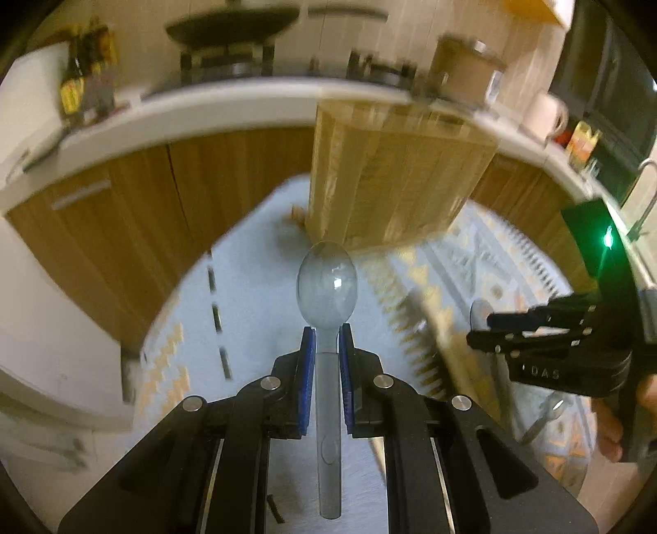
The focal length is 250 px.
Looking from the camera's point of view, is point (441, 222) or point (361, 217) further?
point (441, 222)

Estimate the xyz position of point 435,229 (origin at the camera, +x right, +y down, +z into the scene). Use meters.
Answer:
(0.129, -0.052, 0.282)

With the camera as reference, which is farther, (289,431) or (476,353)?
(476,353)

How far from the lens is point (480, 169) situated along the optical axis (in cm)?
21.5

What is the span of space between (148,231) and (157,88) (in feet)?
0.90

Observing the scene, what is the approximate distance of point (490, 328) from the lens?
0.19m

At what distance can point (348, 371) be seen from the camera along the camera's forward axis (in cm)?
8.8

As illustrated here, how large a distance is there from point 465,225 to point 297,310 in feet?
0.88

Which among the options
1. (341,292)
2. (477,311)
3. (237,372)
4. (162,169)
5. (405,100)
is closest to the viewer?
(341,292)

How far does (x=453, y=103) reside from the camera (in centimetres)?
47.4

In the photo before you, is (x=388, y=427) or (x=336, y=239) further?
(x=336, y=239)

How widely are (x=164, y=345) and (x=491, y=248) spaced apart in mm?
401

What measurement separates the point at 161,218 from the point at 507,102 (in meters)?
1.51

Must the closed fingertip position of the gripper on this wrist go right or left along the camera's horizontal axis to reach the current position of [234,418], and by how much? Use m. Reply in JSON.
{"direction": "left", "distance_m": 0.027}

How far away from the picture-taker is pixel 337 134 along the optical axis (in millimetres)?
152

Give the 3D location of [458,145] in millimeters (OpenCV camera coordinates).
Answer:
(109, -106, 172)

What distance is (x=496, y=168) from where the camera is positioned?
0.55 m

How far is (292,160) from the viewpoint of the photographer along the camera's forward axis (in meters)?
0.37

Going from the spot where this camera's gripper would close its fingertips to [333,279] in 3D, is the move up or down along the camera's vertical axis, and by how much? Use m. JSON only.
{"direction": "up", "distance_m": 0.031}

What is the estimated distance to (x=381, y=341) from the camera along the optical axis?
20.7 centimetres

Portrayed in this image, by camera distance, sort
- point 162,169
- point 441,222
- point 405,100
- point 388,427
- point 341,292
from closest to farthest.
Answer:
1. point 388,427
2. point 341,292
3. point 441,222
4. point 162,169
5. point 405,100

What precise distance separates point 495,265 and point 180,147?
46.3cm

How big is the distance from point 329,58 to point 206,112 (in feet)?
2.31

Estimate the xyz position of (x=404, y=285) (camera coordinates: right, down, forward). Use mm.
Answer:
(76, 13, 245)

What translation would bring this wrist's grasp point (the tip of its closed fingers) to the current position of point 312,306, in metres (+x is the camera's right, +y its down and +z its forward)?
(-0.009, -0.016, 0.009)

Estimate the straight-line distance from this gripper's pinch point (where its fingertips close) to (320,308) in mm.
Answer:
17

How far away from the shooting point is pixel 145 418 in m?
0.14
